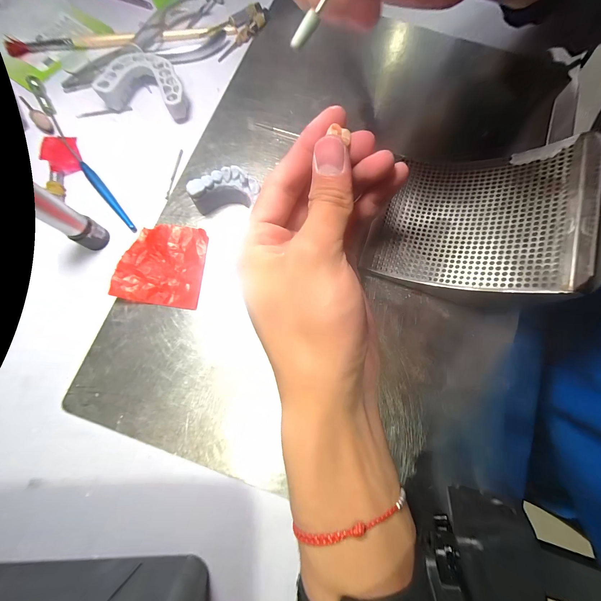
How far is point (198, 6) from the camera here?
0.235 metres

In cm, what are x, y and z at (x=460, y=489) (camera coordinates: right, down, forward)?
(7.9, 9.3, 13.0)

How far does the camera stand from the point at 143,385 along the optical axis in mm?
169

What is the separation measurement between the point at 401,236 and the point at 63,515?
0.269m

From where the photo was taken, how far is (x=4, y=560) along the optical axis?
0.473ft

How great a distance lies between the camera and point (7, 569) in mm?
140

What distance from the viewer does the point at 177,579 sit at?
127 millimetres

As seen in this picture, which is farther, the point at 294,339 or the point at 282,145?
the point at 282,145

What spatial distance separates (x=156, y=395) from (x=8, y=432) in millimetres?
91

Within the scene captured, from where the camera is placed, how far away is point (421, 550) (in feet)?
0.386

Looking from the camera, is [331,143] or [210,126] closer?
[331,143]

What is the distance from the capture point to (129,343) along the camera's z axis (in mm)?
174

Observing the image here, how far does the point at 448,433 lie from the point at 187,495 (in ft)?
0.544

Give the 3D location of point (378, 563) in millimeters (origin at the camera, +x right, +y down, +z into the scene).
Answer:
(31, 105, 106)

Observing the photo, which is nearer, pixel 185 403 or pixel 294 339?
pixel 294 339

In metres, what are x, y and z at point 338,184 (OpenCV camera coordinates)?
(0.019, -0.058, 0.131)

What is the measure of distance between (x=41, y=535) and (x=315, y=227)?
8.93 inches

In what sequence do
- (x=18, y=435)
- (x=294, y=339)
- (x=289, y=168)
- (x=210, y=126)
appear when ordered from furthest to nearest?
(x=210, y=126)
(x=18, y=435)
(x=289, y=168)
(x=294, y=339)

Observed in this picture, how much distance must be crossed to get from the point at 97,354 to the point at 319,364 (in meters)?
0.154

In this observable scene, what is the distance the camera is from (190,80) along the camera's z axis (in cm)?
22.5

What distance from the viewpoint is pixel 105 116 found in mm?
216

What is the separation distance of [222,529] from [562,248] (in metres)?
0.244

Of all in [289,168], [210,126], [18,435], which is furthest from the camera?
[210,126]
